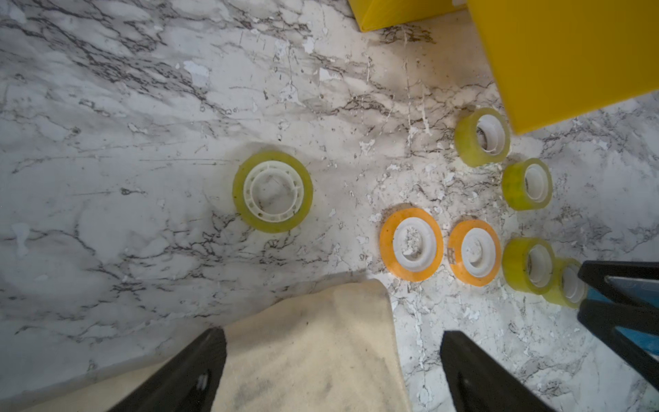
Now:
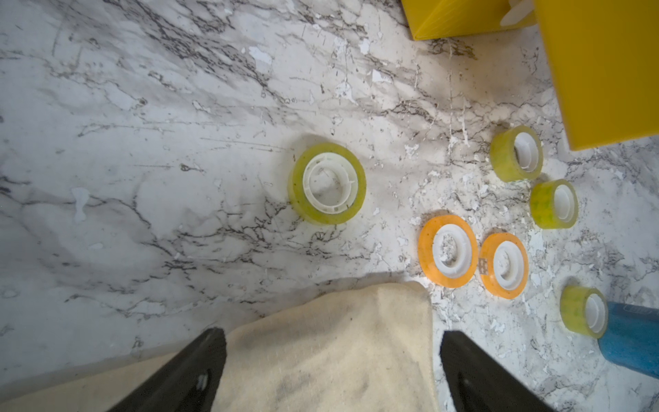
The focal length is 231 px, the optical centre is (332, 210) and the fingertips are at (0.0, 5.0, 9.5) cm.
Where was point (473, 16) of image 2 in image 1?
[419, 1]
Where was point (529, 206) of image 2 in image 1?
[501, 189]
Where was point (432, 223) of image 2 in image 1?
[392, 218]
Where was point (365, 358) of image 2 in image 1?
[327, 359]
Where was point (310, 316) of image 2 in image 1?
[263, 325]
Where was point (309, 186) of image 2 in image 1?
[254, 196]
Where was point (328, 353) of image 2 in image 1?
[286, 358]
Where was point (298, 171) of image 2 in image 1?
[238, 184]
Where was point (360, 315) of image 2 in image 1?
[316, 319]
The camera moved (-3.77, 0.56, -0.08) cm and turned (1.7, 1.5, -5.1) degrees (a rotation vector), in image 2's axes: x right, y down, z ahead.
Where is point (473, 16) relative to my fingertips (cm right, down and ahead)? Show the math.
In image 1: (419, 1)
Lens distortion: small
Corrected for the turn = (419, 1) rotated by (-1.7, -1.5, 5.1) degrees = (427, 23)
Disparity in x = 427 − 473 = -46 px
Pixels from centre = 427 − 332 = 95 px
Depth = (focal length × move right − pixels from centre × move ahead) / disparity = (231 × (-3.77) − 95 × (-0.08)) / (-46) = (-870.87 − (-7.6)) / (-46) = -863.27 / (-46) = 18.8 cm
Right of the camera ≈ 11.5 cm
Down from the camera ≈ -14.8 cm
From the fingertips = (right, down, depth) − fingertips = (11.5, -14.8, 18.8) − (0.0, 5.0, 9.5) = (11.5, -19.8, 9.3) cm
Would closing now pinch that exact spot? no
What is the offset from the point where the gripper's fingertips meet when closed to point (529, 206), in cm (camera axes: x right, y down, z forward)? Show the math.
In image 1: (501, 189)
Lens distortion: small
Corrected for the turn = (501, 189) rotated by (-1.7, -1.5, 5.1) degrees = (493, 211)
Disparity in x = 493 − 529 = -36 px
Pixels from centre = 493 − 332 = 161 px
Depth = (focal length × move right − pixels from centre × move ahead) / disparity = (231 × (-3.77) − 161 × (-0.08)) / (-36) = (-870.87 − (-12.88)) / (-36) = -857.99 / (-36) = 23.8 cm
Right of the camera = (x − centre x) × depth / focal length = (529 − 332) × 23.8 / 231 = 20.3 cm
Down from the camera = (y − centre y) × depth / focal length = (206 − 210) × 23.8 / 231 = -0.4 cm
From the fingertips = (right, down, depth) − fingertips = (20.3, -0.4, 23.8) − (0.0, 5.0, 9.5) = (20.3, -5.4, 14.3) cm
Would closing now pinch that exact spot? no
